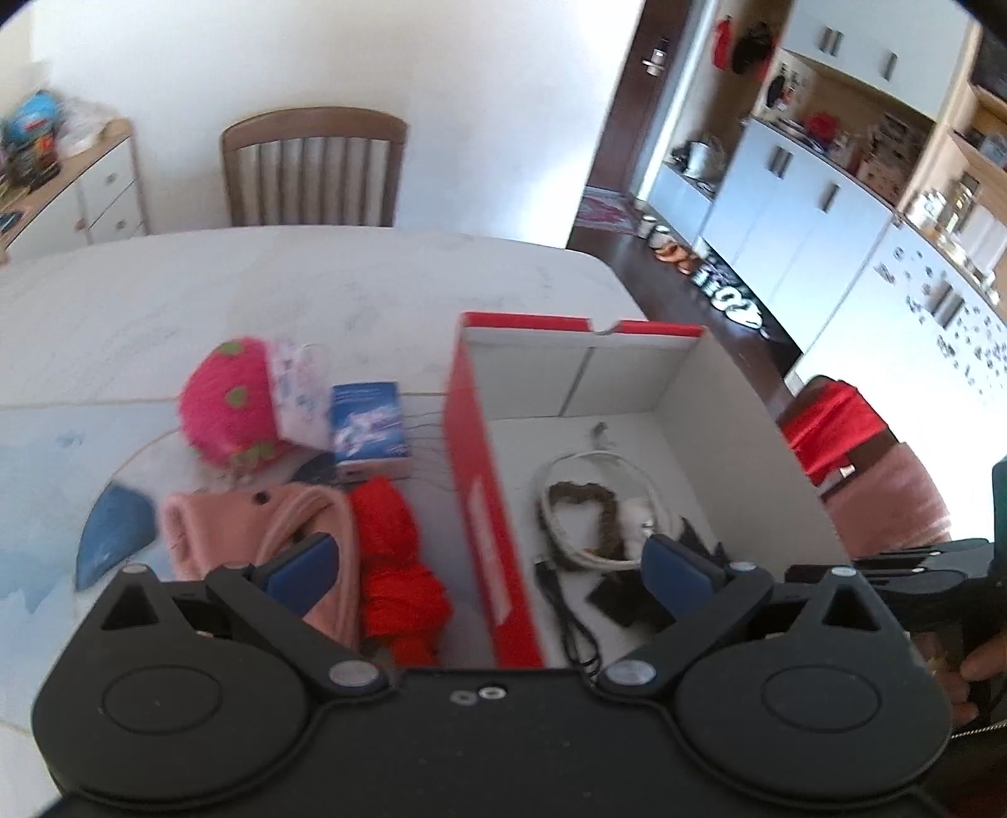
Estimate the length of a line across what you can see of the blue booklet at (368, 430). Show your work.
True span ≈ 5.1 cm
Endpoints: (331, 434), (403, 428)
Apparent span = √((403 − 331)² + (434 − 428)²) = 72 px
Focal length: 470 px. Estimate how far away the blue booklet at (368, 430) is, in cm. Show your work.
Distance = focal length × true span / apparent span = 470 × 5.1 / 72 = 33.3 cm
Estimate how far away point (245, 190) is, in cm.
90.9
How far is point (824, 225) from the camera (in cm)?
149.0
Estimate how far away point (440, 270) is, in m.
0.512
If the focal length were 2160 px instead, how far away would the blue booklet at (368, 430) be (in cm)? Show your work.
Distance = focal length × true span / apparent span = 2160 × 5.1 / 72 = 153.0 cm
